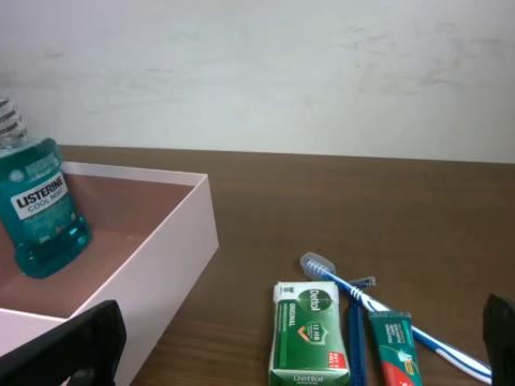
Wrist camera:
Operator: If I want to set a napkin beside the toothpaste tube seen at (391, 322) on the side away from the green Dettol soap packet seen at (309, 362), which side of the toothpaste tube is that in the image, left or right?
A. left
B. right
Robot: B. right
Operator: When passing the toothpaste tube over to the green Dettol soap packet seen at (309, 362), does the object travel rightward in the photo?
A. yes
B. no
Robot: B. no
